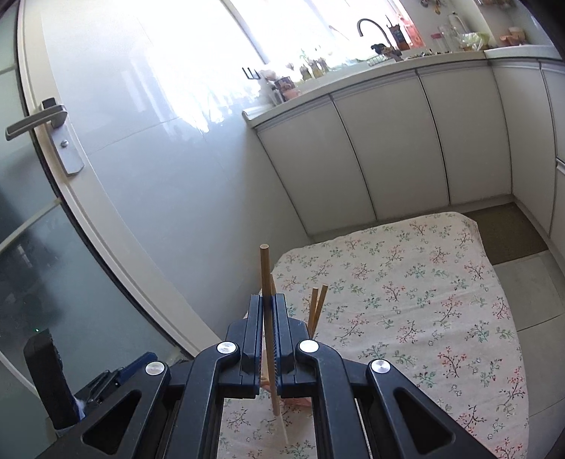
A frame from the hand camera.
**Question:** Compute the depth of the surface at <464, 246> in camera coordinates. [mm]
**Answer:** 430 mm

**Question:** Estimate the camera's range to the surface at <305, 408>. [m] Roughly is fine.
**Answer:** 0.31 m

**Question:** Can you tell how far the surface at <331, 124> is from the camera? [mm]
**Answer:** 931 mm

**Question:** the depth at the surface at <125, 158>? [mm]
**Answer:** 483 mm

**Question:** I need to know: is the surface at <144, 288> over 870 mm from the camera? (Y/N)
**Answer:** N

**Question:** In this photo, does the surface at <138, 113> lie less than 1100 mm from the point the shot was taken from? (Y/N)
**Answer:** Y

